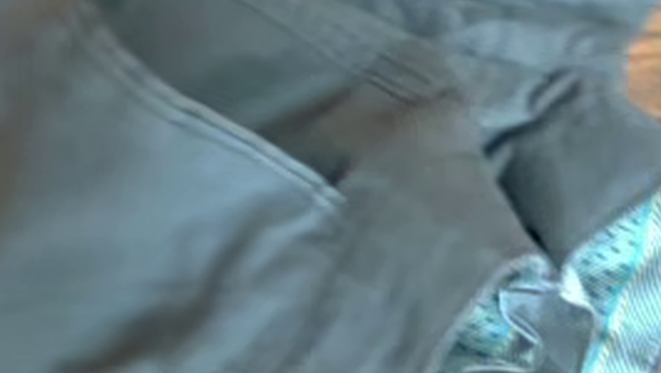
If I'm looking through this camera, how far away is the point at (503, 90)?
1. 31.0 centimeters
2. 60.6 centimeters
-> 1
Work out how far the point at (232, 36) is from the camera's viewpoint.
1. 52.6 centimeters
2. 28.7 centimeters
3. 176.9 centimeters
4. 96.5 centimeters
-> 2
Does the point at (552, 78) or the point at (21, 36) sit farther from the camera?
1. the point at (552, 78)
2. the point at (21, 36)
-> 1
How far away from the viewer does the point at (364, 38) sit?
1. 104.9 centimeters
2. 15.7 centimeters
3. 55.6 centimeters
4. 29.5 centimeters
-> 4
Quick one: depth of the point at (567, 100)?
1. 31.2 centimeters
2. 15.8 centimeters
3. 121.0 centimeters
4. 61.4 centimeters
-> 1
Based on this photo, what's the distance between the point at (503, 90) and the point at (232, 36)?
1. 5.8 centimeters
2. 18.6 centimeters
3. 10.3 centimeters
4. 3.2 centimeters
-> 3
